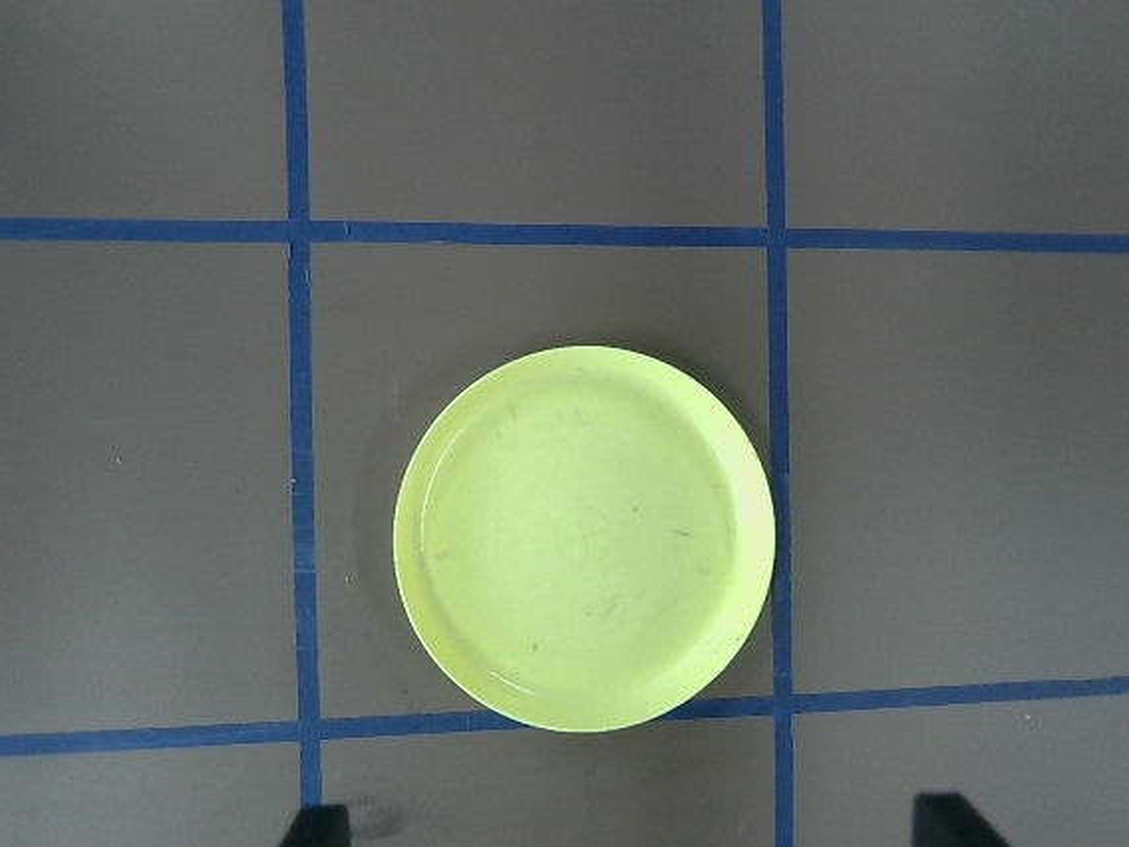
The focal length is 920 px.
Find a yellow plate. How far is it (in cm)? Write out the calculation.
Location: (587, 525)
Edge pixels: (448, 675), (719, 403)
Span in pixels = √((719 − 448)² + (675 − 403)²) = 384 px
Physical span ≈ 18.5 cm
Distance from the camera = focal length × physical span ÷ span in pixels = 920 × 18.5 ÷ 384 = 44.3 cm
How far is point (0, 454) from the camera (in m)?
0.420
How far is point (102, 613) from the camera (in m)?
0.428
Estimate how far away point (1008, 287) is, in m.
0.483
